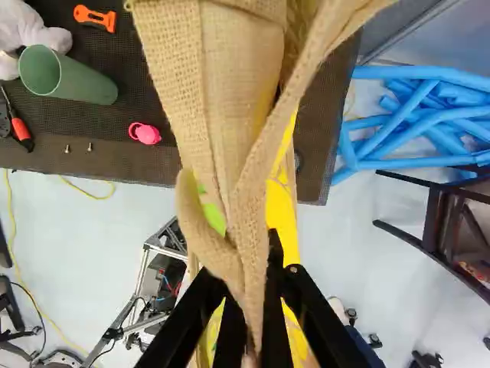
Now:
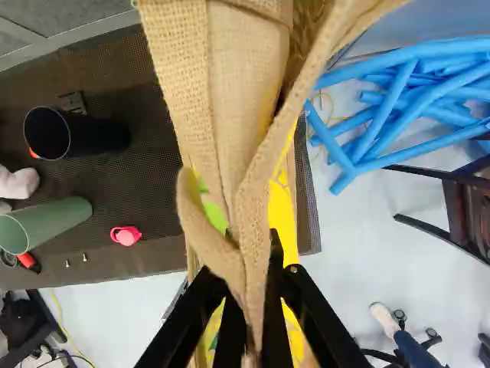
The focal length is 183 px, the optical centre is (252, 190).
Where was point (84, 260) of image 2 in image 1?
[89, 150]
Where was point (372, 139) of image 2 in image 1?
[377, 143]
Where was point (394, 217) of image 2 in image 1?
[374, 222]
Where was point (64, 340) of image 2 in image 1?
[9, 263]
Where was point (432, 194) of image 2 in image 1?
[412, 208]
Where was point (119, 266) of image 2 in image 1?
[125, 167]
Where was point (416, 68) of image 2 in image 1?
[434, 89]
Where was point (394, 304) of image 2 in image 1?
[349, 302]
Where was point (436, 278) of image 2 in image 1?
[392, 288]
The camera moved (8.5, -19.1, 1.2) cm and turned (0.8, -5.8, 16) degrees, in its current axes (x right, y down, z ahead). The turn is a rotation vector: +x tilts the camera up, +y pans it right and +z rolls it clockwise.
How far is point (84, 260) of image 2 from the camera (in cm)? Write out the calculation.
Same point in image 1: (89, 150)
Lens distortion: small
Without the rotation = (89, 150) rotated by (-0.8, 5.8, -16) degrees = (116, 196)
Disparity in y = 196 - 260 = -64 px
Pixels from centre = 196 - 190 = 6 px
Depth = (focal length × move down - pixels from centre × move ahead) / disparity = (183 × (-19.1) - 6 × 1.2) / (-64) = (-3495.3 - 7.2) / (-64) = -3502.5 / (-64) = 54.7 cm
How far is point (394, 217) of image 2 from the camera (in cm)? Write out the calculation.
Same point in image 1: (374, 222)
Lens distortion: small
Without the rotation = (374, 222) rotated by (-0.8, 5.8, -16) degrees = (408, 187)
Disparity in y = 187 - 217 = -30 px
Pixels from centre = 187 - 190 = -3 px
Depth = (focal length × move down - pixels from centre × move ahead) / disparity = (183 × (-19.1) - (-3) × 1.2) / (-30) = (-3495.3 - (-3.6)) / (-30) = -3491.7 / (-30) = 116.4 cm
